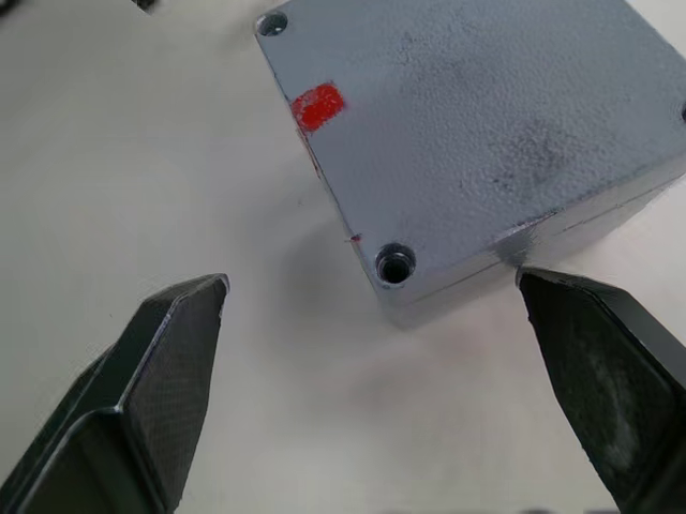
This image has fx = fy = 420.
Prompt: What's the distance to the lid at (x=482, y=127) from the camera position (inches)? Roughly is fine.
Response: 4

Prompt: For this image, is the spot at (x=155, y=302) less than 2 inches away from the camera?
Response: No.

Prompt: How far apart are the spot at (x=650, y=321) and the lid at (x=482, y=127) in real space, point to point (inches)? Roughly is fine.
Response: 2

